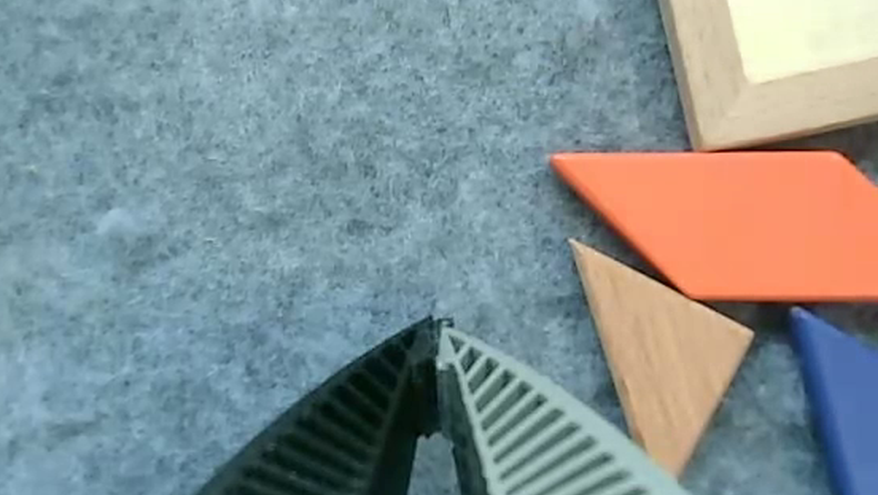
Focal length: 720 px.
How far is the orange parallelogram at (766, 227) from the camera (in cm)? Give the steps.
True span ≈ 2.5 cm
Edge pixels: (766, 299), (768, 151)
Span in the image = sqrt((768 - 766)^2 + (299 - 151)^2) = 148 px
Depth = focal length * true span / span in the image = 720 * 2.5 / 148 = 12.2 cm
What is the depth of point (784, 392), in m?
0.124
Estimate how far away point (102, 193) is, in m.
0.144
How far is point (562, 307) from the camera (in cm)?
13.2
